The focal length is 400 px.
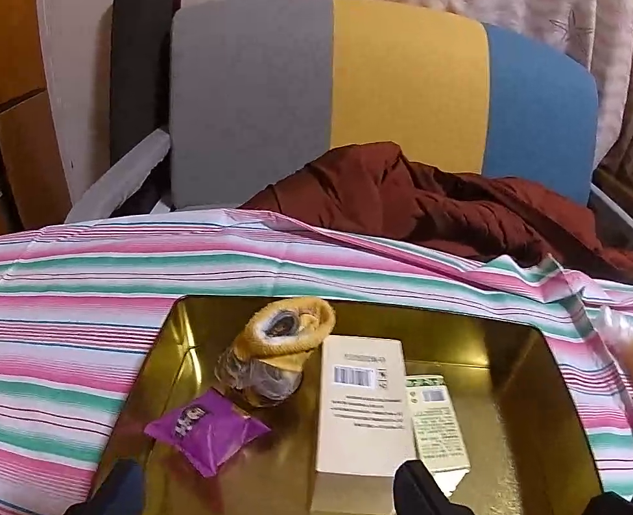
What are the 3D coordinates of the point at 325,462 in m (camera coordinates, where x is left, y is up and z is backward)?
(-0.006, -0.095, -0.170)

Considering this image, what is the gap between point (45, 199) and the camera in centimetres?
105.5

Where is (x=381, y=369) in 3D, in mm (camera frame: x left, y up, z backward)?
(-39, -64, -224)

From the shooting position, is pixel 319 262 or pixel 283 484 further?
pixel 319 262

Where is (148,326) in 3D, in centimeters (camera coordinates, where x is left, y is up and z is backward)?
(14.3, -5.5, -31.6)

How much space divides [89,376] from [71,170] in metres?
1.236

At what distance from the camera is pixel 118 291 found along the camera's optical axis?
35.7cm

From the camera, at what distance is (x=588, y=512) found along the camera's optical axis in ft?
0.306

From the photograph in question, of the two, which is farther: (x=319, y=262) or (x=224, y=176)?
(x=224, y=176)

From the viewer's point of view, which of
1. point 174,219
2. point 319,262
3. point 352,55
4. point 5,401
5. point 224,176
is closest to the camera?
point 5,401

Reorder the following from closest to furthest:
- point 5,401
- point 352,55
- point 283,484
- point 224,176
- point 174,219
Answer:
point 283,484 < point 5,401 < point 174,219 < point 352,55 < point 224,176

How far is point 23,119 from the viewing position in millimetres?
892

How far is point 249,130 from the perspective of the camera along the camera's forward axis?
0.900m

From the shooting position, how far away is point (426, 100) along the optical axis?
875 mm

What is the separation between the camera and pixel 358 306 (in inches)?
10.83

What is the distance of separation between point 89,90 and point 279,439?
1281mm

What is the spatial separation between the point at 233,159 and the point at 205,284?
24.29 inches

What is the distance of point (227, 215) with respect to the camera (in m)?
0.466

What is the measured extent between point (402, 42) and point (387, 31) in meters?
0.042

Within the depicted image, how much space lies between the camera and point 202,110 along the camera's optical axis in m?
0.883

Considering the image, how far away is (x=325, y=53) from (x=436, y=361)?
0.782m

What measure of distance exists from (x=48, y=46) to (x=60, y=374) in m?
1.241
